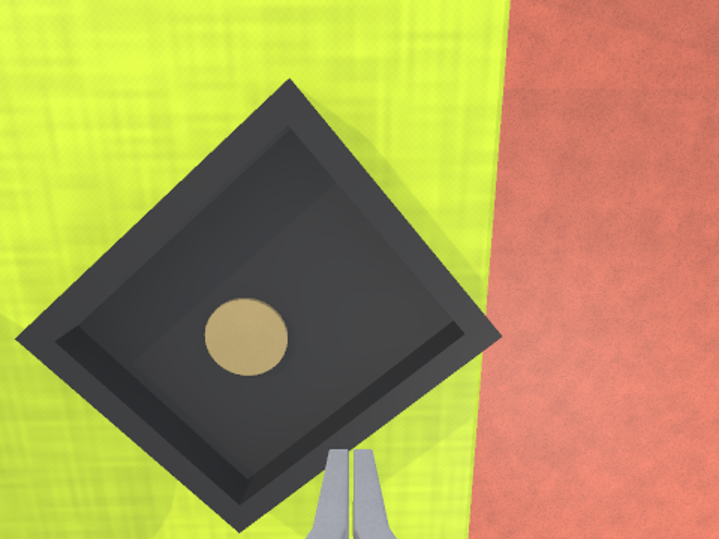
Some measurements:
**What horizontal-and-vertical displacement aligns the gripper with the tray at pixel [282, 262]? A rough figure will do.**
1 inch to the left, 2 inches up.

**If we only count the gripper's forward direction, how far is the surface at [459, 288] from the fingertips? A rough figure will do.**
1 inch.

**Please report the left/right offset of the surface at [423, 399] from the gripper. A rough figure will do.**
1 inch to the right.

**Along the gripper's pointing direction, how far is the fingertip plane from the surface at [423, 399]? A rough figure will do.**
2 inches.

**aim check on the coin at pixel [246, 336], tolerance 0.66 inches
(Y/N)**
N.

